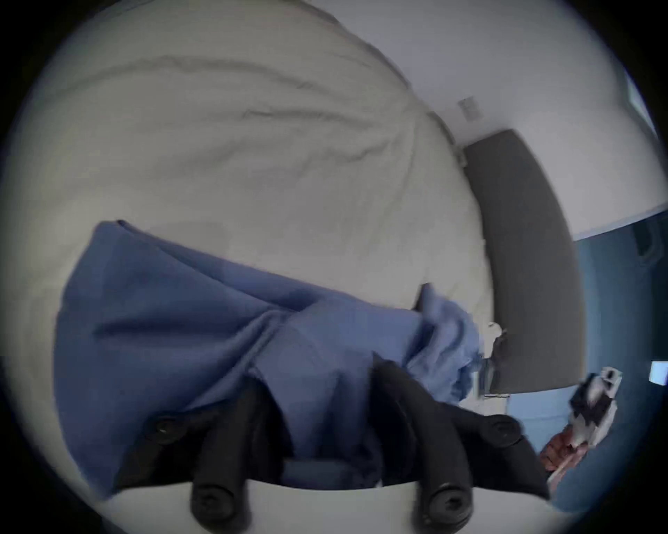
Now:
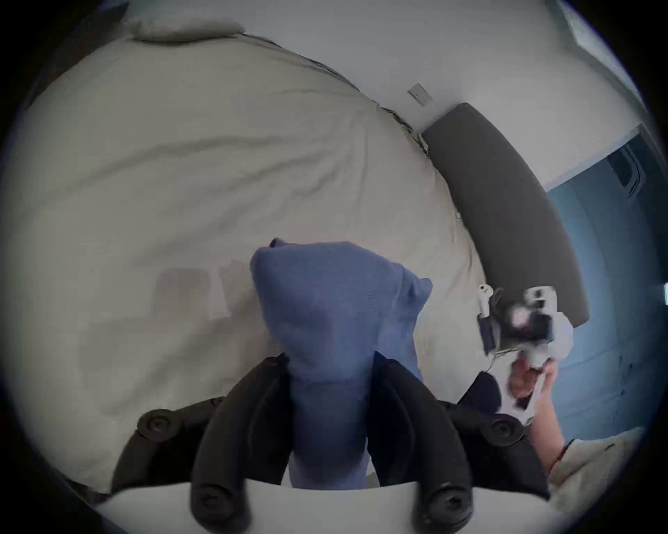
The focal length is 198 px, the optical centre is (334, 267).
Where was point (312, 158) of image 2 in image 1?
[357, 120]
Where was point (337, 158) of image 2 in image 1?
[385, 134]
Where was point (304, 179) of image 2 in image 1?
[343, 137]
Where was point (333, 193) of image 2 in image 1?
[377, 169]
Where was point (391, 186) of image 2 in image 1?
[435, 189]
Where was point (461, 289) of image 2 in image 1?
[476, 324]
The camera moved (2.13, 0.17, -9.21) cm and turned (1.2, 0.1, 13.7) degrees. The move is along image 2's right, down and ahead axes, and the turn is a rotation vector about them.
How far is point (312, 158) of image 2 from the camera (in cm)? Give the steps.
In image 1: (357, 120)
Lens distortion: too large to triangulate
Estimated depth ≈ 29.8 cm
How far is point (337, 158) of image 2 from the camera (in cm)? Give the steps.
In image 1: (385, 134)
Lens distortion: too large to triangulate
Estimated depth ≈ 34.5 cm
